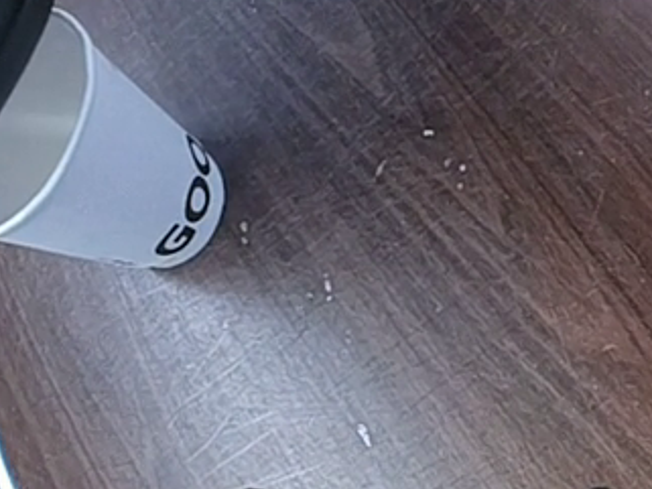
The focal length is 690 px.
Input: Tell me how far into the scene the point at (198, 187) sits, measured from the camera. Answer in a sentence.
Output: In camera coordinates, the point at (198, 187) has a depth of 28.6cm.
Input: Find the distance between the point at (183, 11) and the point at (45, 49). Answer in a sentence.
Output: As the crow flies, the point at (183, 11) to the point at (45, 49) is 16.3cm.
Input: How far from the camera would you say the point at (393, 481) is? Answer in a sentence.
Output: Looking through the camera, the point at (393, 481) is about 25.4cm away.
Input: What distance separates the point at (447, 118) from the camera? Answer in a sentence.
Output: The point at (447, 118) sits 27.7cm from the camera.
